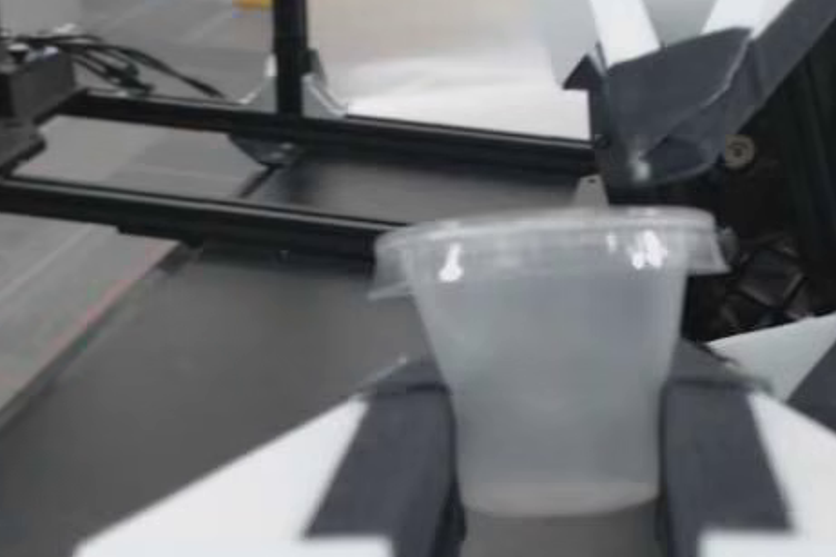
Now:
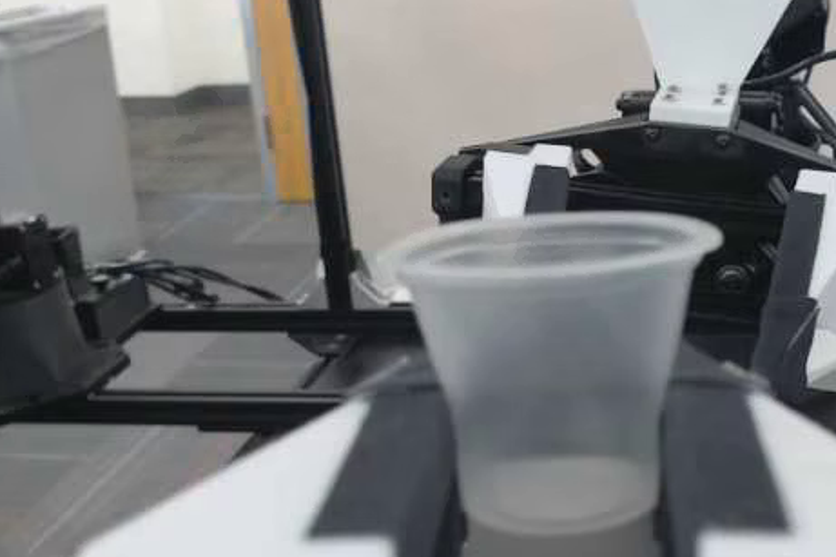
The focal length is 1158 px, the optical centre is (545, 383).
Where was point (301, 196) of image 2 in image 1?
[259, 1]
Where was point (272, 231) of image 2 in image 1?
[225, 35]
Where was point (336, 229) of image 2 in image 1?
[292, 21]
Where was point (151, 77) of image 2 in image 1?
out of view
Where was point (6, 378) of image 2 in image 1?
out of view
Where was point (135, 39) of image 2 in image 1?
out of view
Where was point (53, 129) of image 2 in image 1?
out of view
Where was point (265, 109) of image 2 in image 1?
out of view
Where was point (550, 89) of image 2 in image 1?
out of view
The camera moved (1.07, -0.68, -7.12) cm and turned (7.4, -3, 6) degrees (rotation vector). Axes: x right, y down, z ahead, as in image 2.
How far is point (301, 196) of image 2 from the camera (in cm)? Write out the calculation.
Match in image 1: (259, 1)
Lens distortion: small
Corrected for the turn = (259, 1) rotated by (-7.4, 3, -6) degrees = (301, 191)
Shift in y = 191 - 196 = -5 px, too small to triangulate
Estimated depth ≈ 375.5 cm
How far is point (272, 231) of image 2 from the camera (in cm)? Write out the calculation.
Match in image 1: (225, 35)
Lens distortion: small
Corrected for the turn = (225, 35) rotated by (-7.4, 3, -6) degrees = (272, 226)
Shift in y = 226 - 231 = -5 px, too small to triangulate
Estimated depth ≈ 367.7 cm
